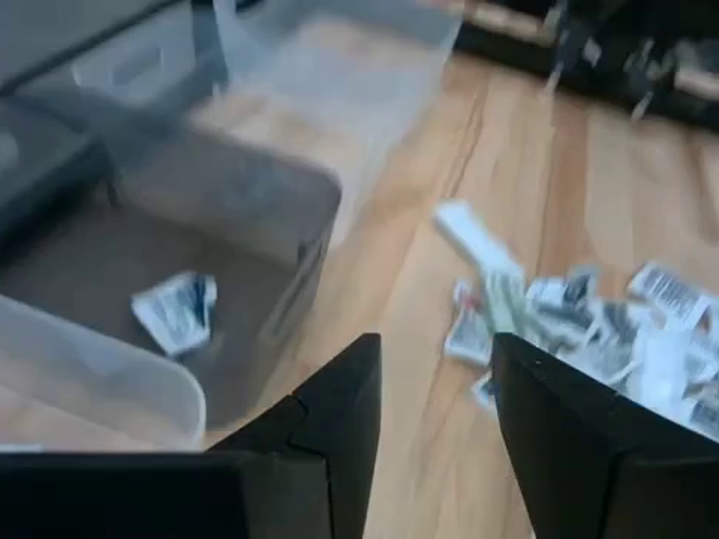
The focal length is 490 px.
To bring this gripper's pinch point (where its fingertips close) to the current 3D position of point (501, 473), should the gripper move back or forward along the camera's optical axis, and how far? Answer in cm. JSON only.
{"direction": "forward", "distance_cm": 15.2}

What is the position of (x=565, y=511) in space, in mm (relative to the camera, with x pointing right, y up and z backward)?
(31, -36, -70)

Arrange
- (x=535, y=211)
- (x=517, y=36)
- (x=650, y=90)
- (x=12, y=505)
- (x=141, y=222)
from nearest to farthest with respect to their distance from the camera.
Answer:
(x=12, y=505)
(x=141, y=222)
(x=535, y=211)
(x=650, y=90)
(x=517, y=36)

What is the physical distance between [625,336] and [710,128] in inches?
15.67

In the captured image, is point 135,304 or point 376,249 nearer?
point 135,304

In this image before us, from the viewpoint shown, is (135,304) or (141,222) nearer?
(135,304)

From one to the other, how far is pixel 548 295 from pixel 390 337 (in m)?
0.122

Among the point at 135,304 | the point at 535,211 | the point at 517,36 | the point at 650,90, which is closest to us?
the point at 135,304

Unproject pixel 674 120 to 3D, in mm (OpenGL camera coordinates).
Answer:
(386, 183, -563)

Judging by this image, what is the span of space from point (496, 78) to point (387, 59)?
136 mm

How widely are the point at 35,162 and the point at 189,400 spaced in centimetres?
21.2

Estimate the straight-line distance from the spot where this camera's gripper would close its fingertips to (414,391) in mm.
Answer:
189

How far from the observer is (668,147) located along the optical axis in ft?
1.729

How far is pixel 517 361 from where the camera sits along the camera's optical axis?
87 mm

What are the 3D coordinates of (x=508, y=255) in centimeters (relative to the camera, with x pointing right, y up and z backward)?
(11.7, 1.1, -37.1)

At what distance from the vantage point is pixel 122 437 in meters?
0.252

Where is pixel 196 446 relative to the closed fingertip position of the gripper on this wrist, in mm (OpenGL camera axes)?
(-79, -47, -78)

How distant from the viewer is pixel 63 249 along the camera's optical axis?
326 mm

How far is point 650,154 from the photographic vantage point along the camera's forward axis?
0.509m

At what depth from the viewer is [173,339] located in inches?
10.83

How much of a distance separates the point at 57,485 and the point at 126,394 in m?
0.218

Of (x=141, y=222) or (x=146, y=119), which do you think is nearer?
(x=146, y=119)

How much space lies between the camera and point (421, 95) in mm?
475

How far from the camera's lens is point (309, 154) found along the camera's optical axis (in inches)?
16.82

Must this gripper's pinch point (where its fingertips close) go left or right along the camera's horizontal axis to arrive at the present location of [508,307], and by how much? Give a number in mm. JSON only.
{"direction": "right", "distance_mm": 85}

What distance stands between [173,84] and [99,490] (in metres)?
0.434

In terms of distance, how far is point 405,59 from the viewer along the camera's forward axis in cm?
56.5
